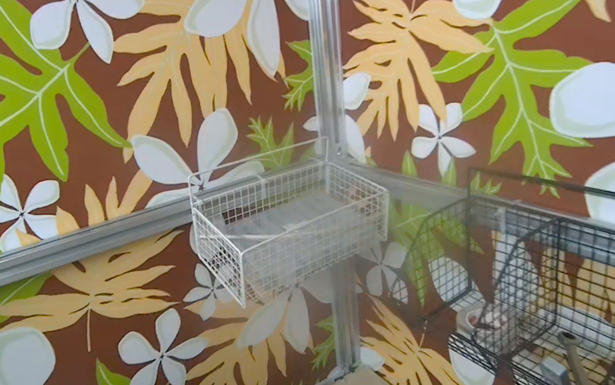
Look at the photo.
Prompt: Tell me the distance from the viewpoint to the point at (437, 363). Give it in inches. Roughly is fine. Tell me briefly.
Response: Measured from the camera, the point at (437, 363) is 30 in away.

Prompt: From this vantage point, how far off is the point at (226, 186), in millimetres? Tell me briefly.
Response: The distance between the lens and the point at (226, 186) is 690 mm.

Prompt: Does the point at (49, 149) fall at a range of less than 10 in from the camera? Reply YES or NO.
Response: NO

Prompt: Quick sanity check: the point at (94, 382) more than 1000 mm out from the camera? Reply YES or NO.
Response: NO

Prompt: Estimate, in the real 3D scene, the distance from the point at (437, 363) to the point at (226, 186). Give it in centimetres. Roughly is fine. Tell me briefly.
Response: A string stretched from the point at (437, 363) to the point at (226, 186) would measure 44 cm.

